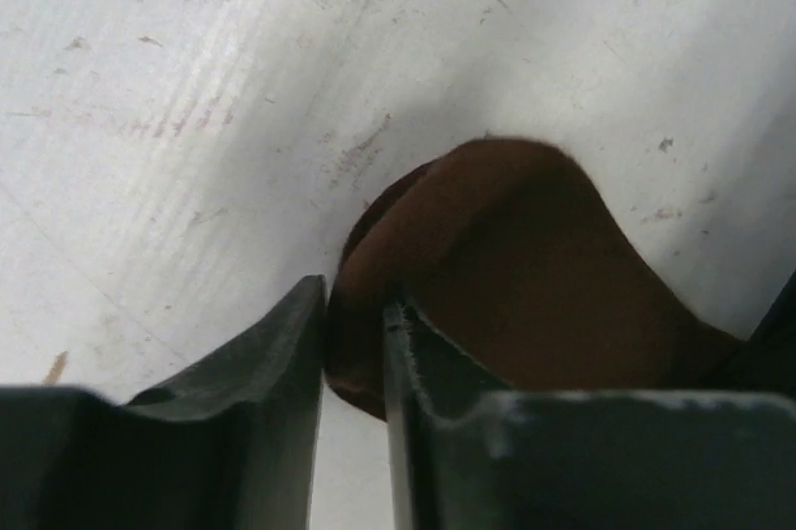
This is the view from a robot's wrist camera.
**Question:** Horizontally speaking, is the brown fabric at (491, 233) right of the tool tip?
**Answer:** Yes.

